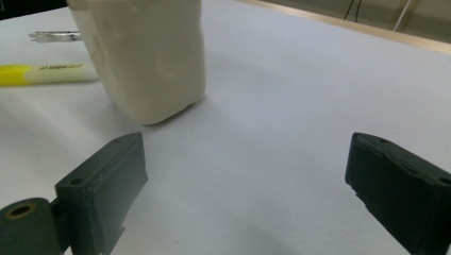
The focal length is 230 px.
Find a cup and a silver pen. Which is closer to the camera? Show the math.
Cup: pixel (144, 52), depth ≈ 15.9 cm
Silver pen: pixel (52, 35), depth ≈ 33.7 cm
Depths: 15.9 < 33.7
Closer: cup
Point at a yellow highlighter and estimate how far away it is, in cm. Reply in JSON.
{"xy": [43, 74], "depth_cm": 25.3}
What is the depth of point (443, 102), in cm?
23.1
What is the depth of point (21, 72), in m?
0.252
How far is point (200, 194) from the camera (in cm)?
16.1
